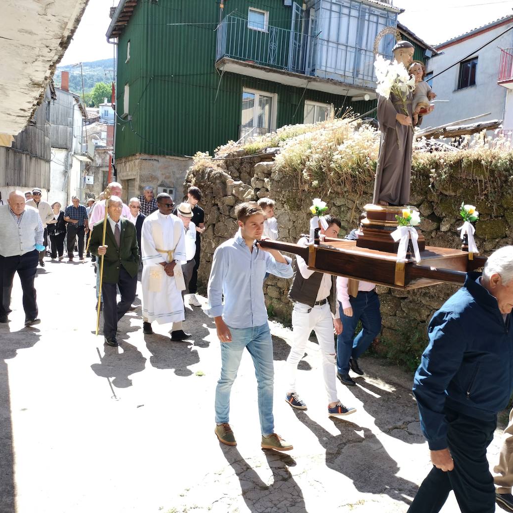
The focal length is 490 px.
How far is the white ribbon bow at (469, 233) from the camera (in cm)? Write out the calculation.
Opposite edges: (464, 221), (476, 253)
Actual size: about 20.9 cm
Size in pixels = sqrt((476 - 464)^2 + (253 - 221)^2) = 34 px
Depth = focal length * actual size / size in pixels = 490 * 20.9 / 34 = 301.2 cm
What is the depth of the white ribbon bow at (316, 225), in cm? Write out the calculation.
Opposite edges: (314, 215), (313, 243)
Actual size: about 20.7 cm
Size in pixels = sqrt((314 - 313)^2 + (243 - 215)^2) = 28 px
Depth = focal length * actual size / size in pixels = 490 * 20.7 / 28 = 362.2 cm
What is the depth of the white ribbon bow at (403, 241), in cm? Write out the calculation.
Opposite edges: (403, 225), (403, 260)
Actual size: about 17.6 cm
Size in pixels = 260 - 225 = 35 px
Depth = focal length * actual size / size in pixels = 490 * 17.6 / 35 = 246.4 cm
